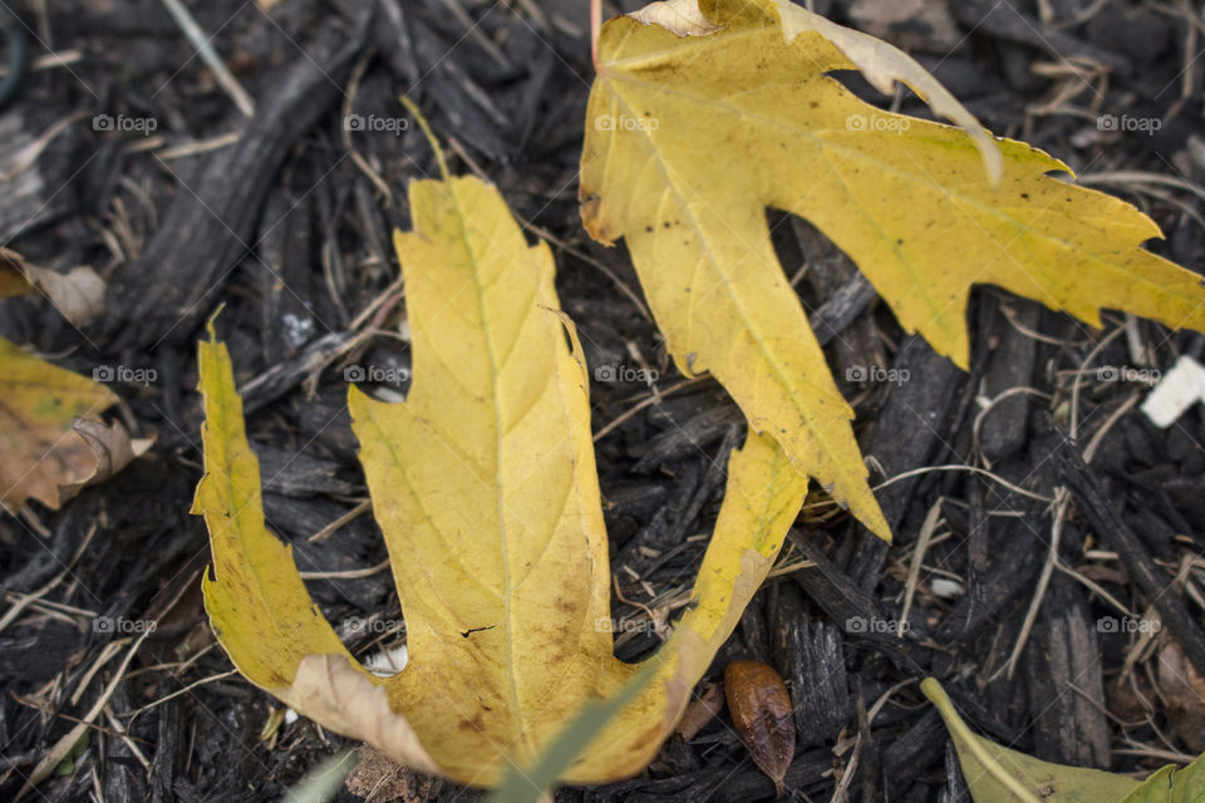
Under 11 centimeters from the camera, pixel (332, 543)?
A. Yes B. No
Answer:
B
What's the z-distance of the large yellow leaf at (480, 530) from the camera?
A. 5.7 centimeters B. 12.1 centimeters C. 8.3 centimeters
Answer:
B
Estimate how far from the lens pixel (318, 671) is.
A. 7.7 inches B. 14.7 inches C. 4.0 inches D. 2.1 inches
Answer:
C
